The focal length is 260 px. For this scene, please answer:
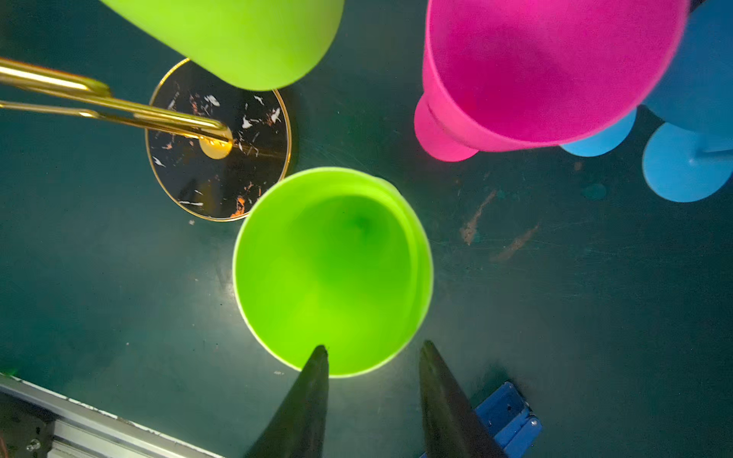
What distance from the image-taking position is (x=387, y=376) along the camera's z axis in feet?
0.94

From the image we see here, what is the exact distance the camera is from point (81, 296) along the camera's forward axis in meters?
0.32

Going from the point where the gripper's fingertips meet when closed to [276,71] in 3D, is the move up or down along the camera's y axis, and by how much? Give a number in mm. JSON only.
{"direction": "up", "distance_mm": 108}

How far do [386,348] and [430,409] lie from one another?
0.111ft

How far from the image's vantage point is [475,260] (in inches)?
10.36

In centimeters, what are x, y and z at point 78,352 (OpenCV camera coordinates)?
(-36.8, 17.0, 32.8)

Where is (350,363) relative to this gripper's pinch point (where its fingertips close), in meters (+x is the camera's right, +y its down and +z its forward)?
(-0.007, 0.013, 0.019)

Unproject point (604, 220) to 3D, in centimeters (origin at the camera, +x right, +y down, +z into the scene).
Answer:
(22.6, 1.1, 24.7)

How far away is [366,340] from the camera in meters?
0.12

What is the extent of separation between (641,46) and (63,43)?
495mm

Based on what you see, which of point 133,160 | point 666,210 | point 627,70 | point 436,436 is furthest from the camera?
point 133,160

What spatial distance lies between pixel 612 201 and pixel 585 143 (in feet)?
0.19

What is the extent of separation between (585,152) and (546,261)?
10.3 cm

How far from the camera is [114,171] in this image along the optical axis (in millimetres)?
296

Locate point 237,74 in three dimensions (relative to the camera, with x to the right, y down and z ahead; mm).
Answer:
(-58, -55, 113)

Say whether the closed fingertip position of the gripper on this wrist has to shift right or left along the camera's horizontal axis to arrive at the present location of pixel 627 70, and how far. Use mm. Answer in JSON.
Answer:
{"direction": "right", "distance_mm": 98}

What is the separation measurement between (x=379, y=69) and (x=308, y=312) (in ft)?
0.72

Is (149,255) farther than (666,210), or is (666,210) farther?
(149,255)

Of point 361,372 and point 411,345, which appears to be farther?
point 411,345

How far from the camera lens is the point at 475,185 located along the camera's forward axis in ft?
0.84

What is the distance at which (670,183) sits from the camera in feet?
0.77

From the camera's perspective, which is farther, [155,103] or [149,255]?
[149,255]

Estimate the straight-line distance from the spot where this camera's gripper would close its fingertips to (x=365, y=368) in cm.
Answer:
1.8

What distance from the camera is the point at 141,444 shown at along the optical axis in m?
0.33

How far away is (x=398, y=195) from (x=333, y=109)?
19.2 centimetres

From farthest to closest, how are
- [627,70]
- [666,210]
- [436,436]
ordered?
[666,210], [627,70], [436,436]

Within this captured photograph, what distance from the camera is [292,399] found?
2.71 inches
